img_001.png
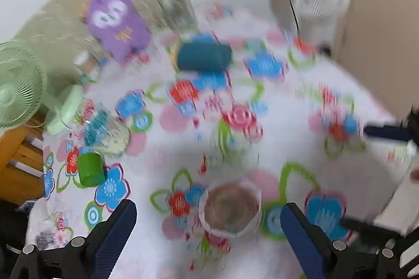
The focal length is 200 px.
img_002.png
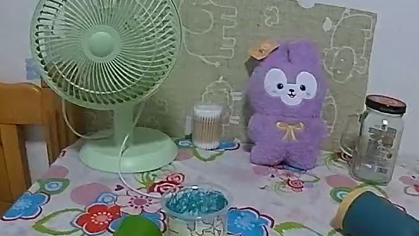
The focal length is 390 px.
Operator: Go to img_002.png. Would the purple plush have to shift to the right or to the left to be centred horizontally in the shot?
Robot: left
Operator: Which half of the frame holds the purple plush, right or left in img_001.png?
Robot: left
